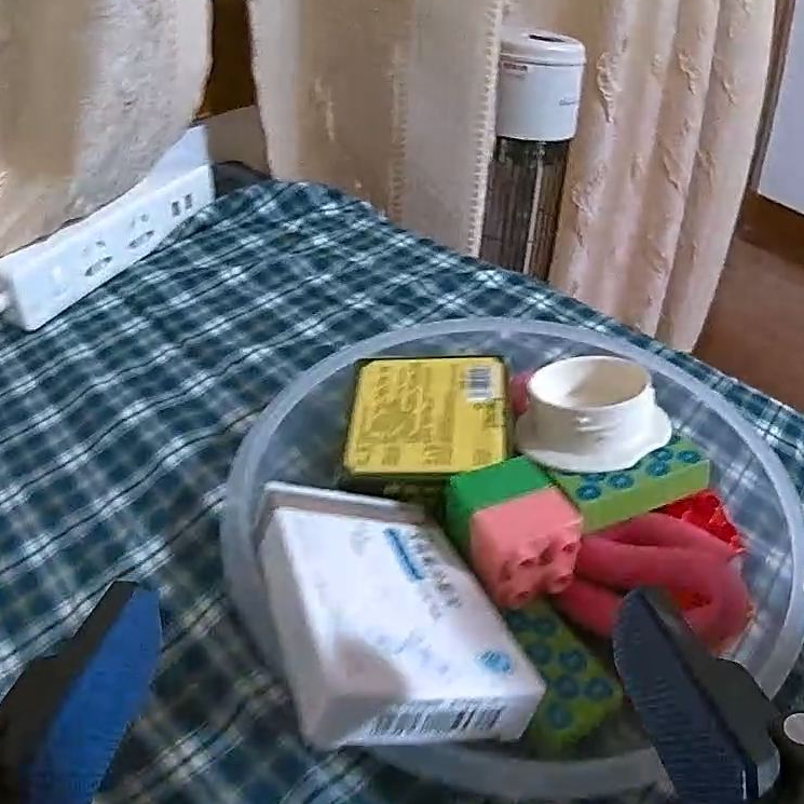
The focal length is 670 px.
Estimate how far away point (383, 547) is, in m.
0.21
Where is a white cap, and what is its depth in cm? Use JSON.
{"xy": [593, 410], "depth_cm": 23.5}
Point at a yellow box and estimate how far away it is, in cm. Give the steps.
Location: (431, 416)
Opposite edges: (349, 418), (508, 418)
Apparent span = 508 − 349 = 159 px
Actual span ≈ 6.2 cm
Distance from the camera = focal length × actual span ÷ apparent span = 670 × 6.2 ÷ 159 = 26.1 cm
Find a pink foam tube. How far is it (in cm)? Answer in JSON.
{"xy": [663, 561], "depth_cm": 20.3}
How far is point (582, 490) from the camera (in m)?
0.23
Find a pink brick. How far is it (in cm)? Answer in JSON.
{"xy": [528, 545], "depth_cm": 20.4}
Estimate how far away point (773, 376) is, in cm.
156.0
